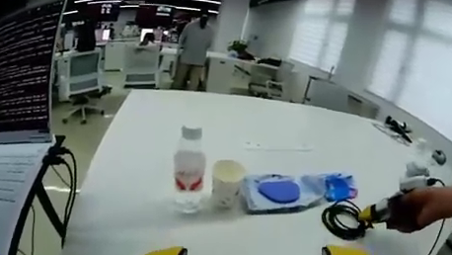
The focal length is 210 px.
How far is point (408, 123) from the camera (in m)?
2.169
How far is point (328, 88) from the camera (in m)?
1.841
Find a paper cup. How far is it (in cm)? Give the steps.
Position in the image: (229, 173)
Endpoints: (227, 208), (229, 160)
Size in pixels = √((229 - 227)² + (208 - 160)²) = 48 px
Actual size ≈ 9.7 cm
Distance from the camera = focal length · actual size / size in pixels = 210 · 9.7 / 48 = 42.4 cm
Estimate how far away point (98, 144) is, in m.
1.746
